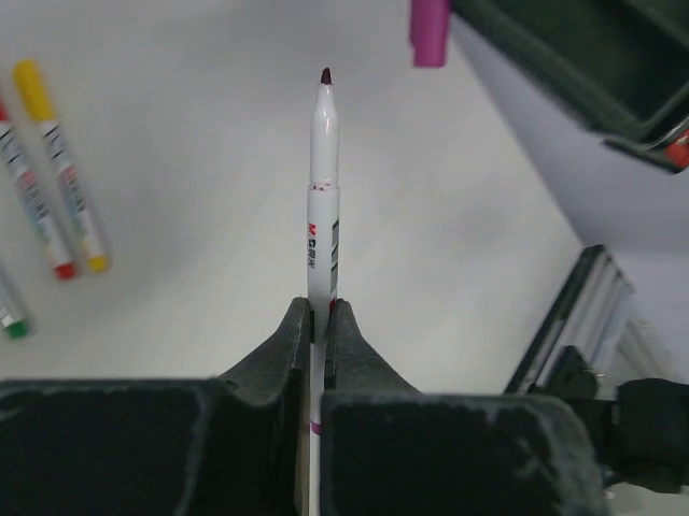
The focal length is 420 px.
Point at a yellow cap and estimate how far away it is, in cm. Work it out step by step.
Location: (32, 88)
Endpoints: (21, 62), (44, 121)
Size in pixels = √((44 - 21)² + (121 - 62)²) = 63 px
Actual size ≈ 4.1 cm
Depth = focal length · actual size / size in pixels = 420 · 4.1 / 63 = 27.3 cm
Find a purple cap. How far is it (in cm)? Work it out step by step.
Location: (429, 24)
Endpoints: (410, 33), (447, 33)
Size in pixels = 447 - 410 = 37 px
Actual size ≈ 1.2 cm
Depth = focal length · actual size / size in pixels = 420 · 1.2 / 37 = 13.6 cm
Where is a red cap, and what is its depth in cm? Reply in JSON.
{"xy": [66, 271], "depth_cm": 25.2}
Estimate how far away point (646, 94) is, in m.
0.118
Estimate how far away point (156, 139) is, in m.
0.305
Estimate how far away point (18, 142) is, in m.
0.258
